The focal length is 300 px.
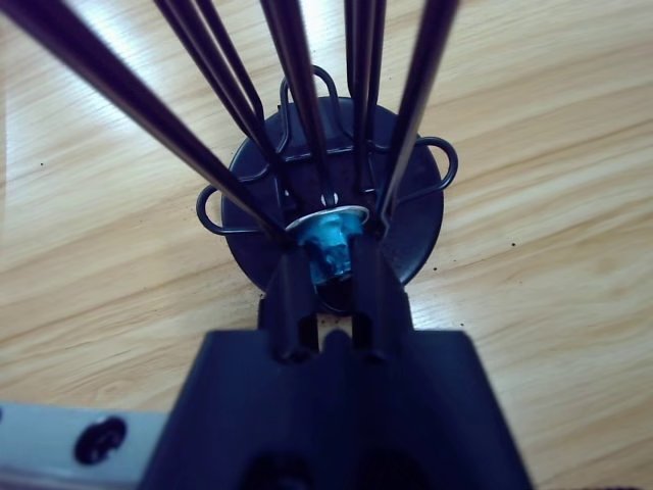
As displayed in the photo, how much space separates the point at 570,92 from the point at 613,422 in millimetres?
166

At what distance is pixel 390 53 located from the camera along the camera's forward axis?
0.17 metres

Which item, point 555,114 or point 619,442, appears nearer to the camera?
point 619,442

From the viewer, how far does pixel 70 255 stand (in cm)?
16.4

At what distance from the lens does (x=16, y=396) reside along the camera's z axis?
15.6cm

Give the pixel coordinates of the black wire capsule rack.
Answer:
[337, 195]

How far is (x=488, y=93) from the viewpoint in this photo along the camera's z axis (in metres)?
0.16

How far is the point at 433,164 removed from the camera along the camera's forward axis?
5.93 inches

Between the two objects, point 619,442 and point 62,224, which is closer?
point 619,442

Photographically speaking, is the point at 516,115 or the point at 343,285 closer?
the point at 343,285

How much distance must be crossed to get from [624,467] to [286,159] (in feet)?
0.71

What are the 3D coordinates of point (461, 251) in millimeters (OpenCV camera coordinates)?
(63, -4, 150)

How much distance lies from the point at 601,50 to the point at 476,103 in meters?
0.08

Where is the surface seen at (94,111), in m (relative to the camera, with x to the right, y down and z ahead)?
(-0.141, -0.086, 0.174)

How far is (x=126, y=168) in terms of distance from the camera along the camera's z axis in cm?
16.8

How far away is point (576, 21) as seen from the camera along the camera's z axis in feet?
0.53

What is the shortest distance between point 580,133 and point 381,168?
0.11 meters

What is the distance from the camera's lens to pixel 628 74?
0.16 meters
